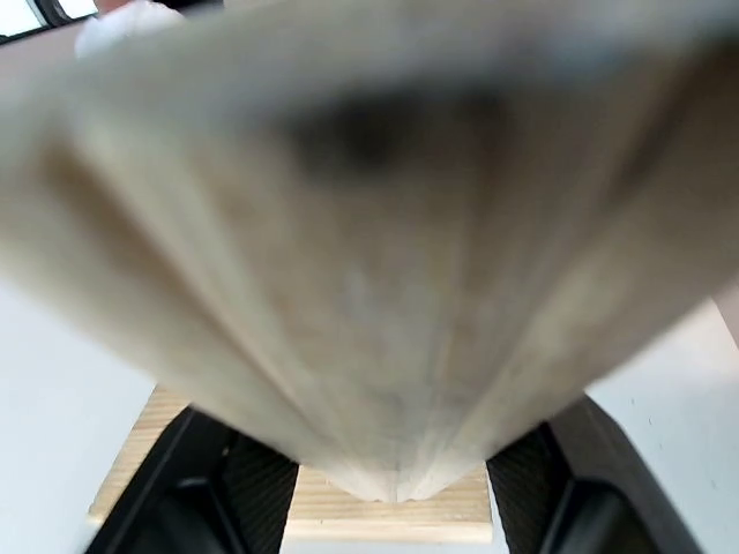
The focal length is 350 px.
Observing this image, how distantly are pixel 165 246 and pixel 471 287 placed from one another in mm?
33

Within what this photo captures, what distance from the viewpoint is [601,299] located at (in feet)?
0.133

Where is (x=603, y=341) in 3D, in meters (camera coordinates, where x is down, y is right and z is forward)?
(0.005, 0.030, 0.047)

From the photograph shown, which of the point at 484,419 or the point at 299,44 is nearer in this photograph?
the point at 299,44

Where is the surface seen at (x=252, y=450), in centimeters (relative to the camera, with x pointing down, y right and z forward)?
(2.7, -2.3, 6.3)

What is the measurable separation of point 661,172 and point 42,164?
2.48 inches

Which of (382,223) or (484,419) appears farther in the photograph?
(484,419)

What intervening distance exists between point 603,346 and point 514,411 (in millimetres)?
17

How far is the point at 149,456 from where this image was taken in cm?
5.6

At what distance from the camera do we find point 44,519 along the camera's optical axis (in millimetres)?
232

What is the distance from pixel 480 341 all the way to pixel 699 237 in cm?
2.5

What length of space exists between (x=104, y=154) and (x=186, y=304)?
1.7 centimetres

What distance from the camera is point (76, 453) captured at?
0.869ft

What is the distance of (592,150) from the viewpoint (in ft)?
0.106

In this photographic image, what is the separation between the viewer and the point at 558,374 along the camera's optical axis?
52mm

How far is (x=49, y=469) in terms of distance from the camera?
258 millimetres

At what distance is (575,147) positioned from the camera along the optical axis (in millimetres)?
32

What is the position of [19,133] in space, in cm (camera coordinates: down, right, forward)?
(-1.8, -3.9, 3.7)

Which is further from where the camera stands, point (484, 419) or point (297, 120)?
point (484, 419)

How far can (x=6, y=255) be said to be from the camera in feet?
0.153

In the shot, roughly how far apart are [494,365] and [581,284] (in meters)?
0.015
